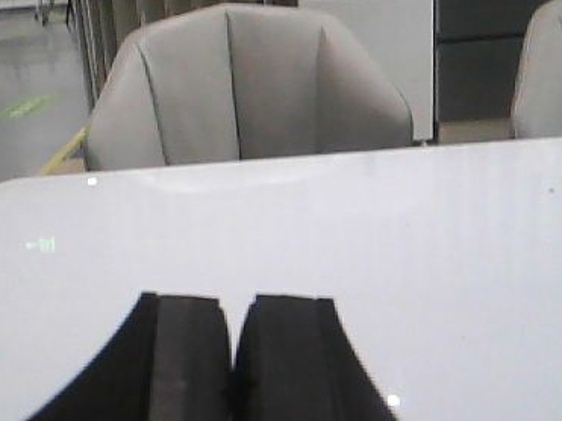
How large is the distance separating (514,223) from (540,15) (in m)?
0.55

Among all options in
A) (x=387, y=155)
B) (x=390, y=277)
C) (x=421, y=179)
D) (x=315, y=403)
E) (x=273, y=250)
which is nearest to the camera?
(x=315, y=403)

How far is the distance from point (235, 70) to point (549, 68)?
468 millimetres

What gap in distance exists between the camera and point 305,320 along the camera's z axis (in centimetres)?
10.8

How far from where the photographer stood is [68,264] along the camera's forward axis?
2.161ft

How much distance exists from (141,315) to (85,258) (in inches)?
23.06

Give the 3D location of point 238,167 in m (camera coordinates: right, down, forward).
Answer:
(-0.051, -0.052, 0.896)

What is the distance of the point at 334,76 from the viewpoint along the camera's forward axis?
1.15 metres

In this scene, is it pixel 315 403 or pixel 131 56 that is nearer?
pixel 315 403

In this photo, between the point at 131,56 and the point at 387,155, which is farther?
the point at 131,56

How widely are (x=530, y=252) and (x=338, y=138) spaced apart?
1.829 ft

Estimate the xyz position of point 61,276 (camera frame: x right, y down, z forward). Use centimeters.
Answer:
(-19.0, 5.7, 63.6)

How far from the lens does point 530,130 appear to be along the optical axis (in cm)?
100.3

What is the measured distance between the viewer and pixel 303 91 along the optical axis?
1169 mm

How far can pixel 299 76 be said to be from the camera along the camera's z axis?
1.17 metres

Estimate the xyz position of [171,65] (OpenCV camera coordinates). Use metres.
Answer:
(-0.172, -0.229, 1.158)

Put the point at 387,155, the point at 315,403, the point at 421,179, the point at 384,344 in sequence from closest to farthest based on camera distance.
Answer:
the point at 315,403 < the point at 384,344 < the point at 421,179 < the point at 387,155

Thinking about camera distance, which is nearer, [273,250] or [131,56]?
[273,250]

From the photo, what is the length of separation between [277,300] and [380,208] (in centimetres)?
63.0

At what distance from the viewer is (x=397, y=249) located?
2.105ft

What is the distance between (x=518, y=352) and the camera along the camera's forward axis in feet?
1.59

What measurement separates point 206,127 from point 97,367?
1103mm

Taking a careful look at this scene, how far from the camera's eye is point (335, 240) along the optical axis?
2.191 feet
